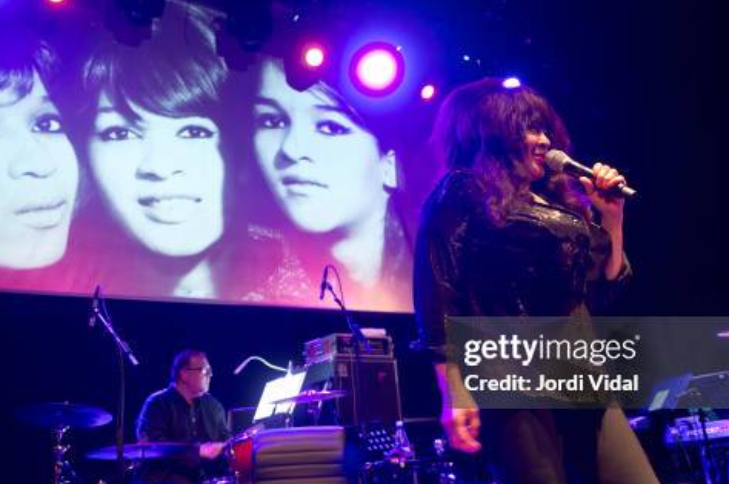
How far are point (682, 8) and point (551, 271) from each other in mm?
5446

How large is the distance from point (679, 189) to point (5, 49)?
600 centimetres

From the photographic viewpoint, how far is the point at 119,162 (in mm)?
5425

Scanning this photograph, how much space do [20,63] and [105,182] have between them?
3.22ft

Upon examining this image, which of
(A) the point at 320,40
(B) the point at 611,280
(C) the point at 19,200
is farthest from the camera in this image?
(A) the point at 320,40

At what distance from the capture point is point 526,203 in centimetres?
219

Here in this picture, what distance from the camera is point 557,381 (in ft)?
6.51

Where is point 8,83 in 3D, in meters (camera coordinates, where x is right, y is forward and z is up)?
(-2.40, 5.21, 1.07)

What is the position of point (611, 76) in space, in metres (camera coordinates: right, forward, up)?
(2.28, 7.14, 1.53)

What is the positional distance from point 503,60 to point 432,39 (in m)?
0.65

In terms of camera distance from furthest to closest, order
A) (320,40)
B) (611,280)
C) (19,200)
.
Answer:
(320,40) → (19,200) → (611,280)

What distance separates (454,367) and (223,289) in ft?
12.1

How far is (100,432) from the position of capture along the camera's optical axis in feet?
19.9

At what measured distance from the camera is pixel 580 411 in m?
1.96

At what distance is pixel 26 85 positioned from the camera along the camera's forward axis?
5258 mm

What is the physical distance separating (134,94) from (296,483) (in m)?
3.15

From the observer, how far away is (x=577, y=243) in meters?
2.15

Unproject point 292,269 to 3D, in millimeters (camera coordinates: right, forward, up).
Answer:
(-538, 5780, -209)

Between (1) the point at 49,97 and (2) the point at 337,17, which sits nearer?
(1) the point at 49,97

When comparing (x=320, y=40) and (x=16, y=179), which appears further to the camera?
(x=320, y=40)

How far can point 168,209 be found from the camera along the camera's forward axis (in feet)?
18.0

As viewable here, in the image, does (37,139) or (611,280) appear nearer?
(611,280)

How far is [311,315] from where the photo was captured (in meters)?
6.97
